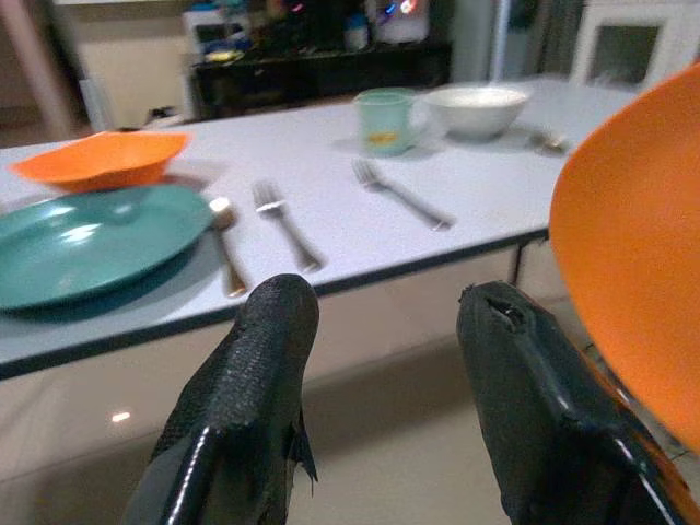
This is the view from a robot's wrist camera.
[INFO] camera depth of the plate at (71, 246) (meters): 0.42
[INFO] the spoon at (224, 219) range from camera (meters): 0.46
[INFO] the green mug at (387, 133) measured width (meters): 0.08
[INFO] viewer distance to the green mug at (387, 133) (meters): 0.66
